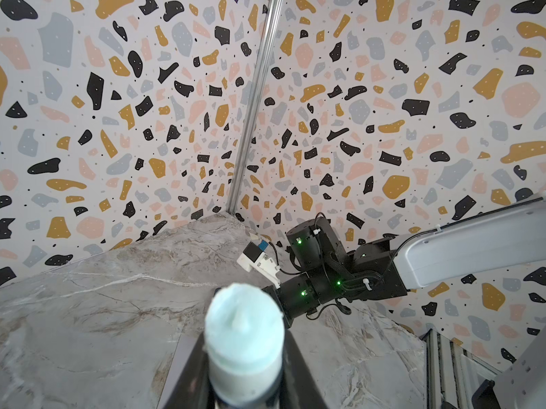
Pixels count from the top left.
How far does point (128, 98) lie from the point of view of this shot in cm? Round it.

Approx. 46 cm

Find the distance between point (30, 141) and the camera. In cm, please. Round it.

Approx. 35 cm

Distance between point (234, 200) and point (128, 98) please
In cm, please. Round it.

Approx. 51 cm

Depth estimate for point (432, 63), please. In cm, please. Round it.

Approx. 59 cm

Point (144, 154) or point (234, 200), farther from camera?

Point (234, 200)

